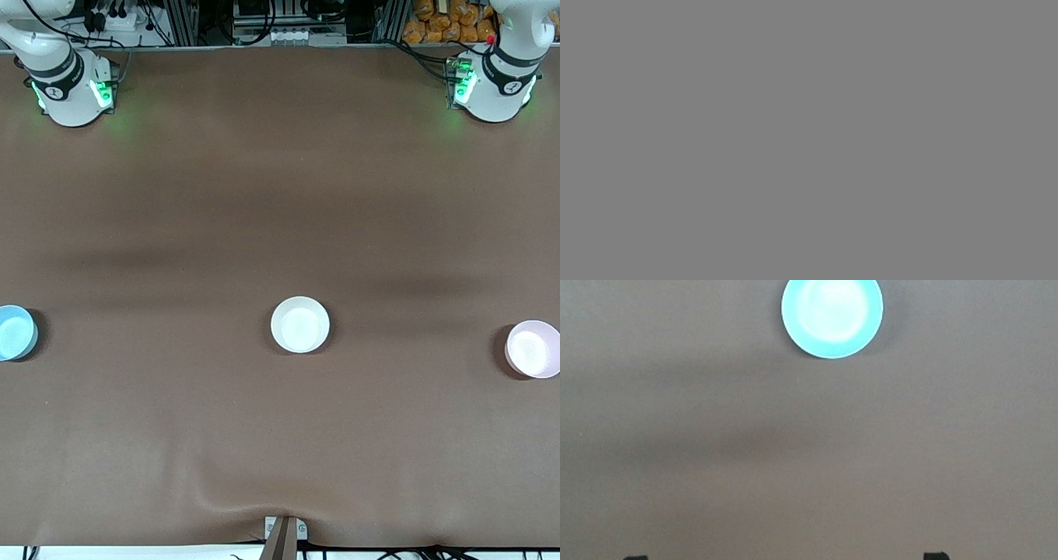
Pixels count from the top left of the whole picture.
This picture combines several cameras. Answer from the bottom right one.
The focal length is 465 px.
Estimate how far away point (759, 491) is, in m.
0.647
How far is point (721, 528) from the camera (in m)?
0.661
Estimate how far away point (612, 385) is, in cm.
62.0
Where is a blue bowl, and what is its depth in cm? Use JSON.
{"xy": [832, 308], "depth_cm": 58.2}
